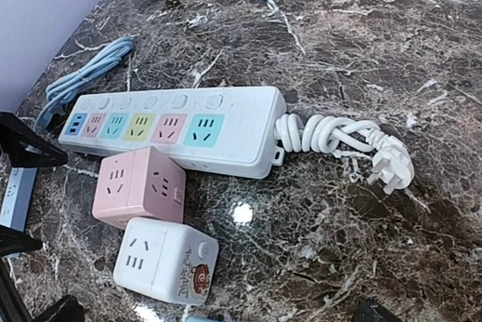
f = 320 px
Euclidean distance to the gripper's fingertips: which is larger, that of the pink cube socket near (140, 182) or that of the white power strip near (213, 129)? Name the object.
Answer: the white power strip
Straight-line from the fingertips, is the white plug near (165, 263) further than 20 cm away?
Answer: no
